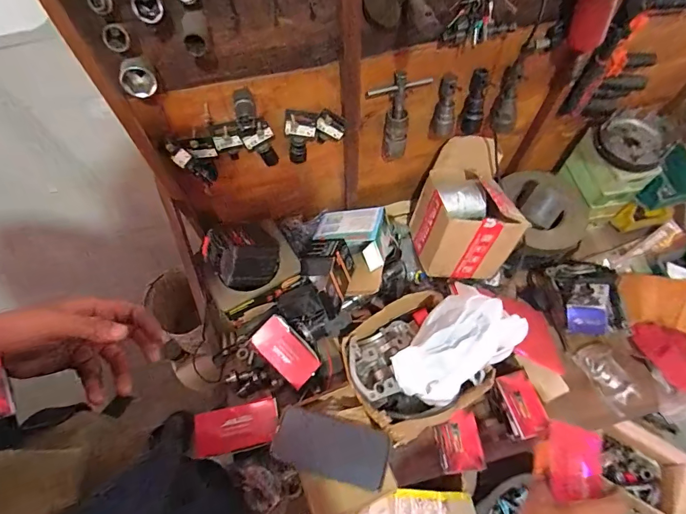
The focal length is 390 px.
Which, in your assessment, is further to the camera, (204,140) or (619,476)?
(619,476)

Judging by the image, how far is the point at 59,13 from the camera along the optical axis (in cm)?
41.8

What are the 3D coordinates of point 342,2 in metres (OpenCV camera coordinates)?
(-0.001, -0.320, 0.486)

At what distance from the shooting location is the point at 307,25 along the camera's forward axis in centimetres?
50.5

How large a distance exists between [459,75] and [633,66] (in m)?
0.340

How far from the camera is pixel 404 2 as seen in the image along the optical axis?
19.53 inches

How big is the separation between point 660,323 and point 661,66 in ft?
1.585

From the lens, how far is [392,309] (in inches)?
27.20

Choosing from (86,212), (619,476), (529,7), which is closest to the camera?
(529,7)

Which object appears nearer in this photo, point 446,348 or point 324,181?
point 446,348

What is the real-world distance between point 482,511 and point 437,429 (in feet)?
2.363

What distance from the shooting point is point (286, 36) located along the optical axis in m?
0.511

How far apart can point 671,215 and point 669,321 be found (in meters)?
0.311

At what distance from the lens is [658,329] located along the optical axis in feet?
2.288

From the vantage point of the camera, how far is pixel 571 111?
735mm

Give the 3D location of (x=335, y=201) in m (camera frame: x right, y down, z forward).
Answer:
(-0.016, -0.120, 0.842)

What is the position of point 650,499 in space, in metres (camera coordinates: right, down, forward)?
(0.979, 0.773, 1.225)

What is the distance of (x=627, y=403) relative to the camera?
70.7 centimetres

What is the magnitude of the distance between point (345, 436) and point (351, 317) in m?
0.245

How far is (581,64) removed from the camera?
0.607 meters

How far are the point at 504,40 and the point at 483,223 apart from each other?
0.291 meters

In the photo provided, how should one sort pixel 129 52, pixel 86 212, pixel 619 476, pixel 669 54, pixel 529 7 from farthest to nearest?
pixel 619 476 → pixel 86 212 → pixel 669 54 → pixel 529 7 → pixel 129 52

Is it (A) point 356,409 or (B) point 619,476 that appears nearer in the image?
(A) point 356,409
